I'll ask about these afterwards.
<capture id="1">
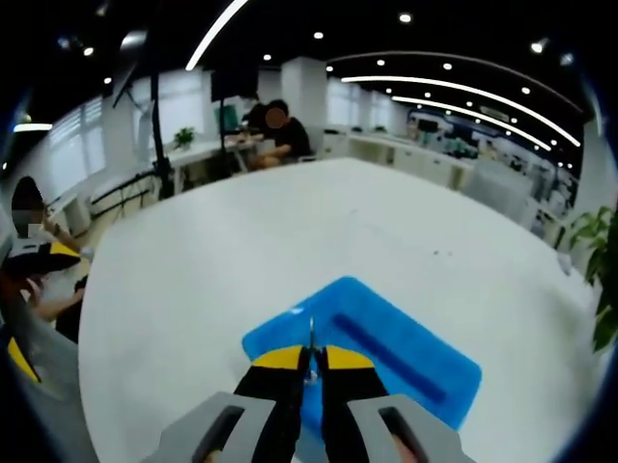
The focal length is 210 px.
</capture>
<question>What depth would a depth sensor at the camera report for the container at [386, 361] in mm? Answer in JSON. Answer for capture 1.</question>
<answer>{"value_mm": 169}</answer>
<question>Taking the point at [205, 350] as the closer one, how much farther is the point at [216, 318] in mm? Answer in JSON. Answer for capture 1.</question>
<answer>{"value_mm": 36}</answer>
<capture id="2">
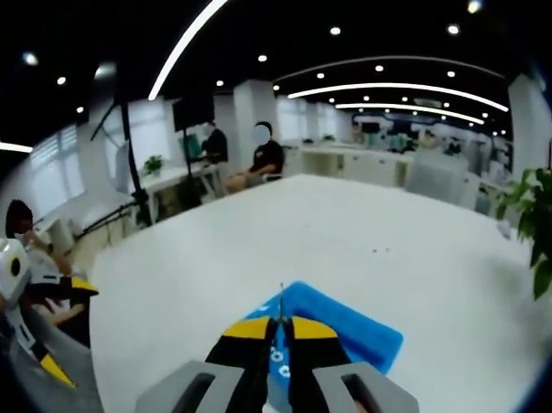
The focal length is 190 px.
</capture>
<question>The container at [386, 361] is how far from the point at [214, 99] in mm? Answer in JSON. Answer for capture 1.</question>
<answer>{"value_mm": 2063}</answer>
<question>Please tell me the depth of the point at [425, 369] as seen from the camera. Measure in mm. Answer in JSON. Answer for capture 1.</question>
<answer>{"value_mm": 143}</answer>
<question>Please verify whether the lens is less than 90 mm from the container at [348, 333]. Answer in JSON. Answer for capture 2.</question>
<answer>{"value": false}</answer>
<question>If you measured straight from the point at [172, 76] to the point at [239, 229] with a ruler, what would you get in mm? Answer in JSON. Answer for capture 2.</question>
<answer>{"value_mm": 3635}</answer>
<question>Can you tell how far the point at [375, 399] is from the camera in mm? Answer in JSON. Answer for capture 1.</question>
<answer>{"value_mm": 52}</answer>
